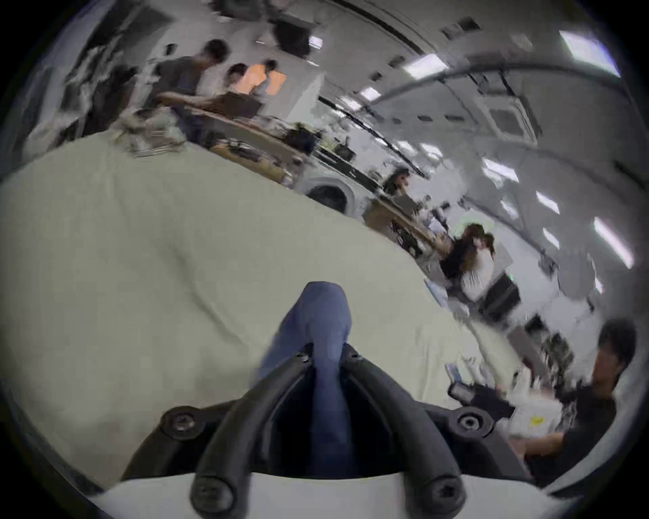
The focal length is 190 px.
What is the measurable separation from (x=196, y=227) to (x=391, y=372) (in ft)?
1.670

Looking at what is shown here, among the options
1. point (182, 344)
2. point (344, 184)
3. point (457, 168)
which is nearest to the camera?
point (182, 344)

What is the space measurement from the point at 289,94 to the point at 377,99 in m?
3.366

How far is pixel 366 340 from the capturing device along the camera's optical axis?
382 millimetres

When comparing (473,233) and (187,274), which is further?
(473,233)

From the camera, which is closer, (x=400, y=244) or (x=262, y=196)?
(x=262, y=196)

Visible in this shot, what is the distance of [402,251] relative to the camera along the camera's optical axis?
4.124 feet

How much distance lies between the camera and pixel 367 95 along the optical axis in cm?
511.0

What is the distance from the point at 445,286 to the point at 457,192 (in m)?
5.956

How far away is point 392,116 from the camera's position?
6.487 metres

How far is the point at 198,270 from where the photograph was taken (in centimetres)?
27.9

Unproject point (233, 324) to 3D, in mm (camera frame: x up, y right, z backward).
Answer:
(-93, -133, -251)

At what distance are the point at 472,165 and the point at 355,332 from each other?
776.5 centimetres

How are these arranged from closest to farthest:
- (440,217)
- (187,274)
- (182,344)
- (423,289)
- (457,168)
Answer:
(182,344), (187,274), (423,289), (440,217), (457,168)

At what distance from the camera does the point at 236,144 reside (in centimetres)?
162.5

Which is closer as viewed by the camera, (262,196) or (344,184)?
(262,196)

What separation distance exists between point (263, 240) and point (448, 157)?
773.8 centimetres

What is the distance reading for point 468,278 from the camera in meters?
1.595

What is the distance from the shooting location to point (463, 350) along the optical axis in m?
0.596

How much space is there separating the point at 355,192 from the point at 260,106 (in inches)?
43.50

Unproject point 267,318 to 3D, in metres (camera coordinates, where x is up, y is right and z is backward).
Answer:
(-0.095, -0.093, -0.297)

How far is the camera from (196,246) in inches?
12.28

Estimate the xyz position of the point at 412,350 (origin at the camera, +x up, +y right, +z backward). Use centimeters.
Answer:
(-23.8, 23.0, -43.8)
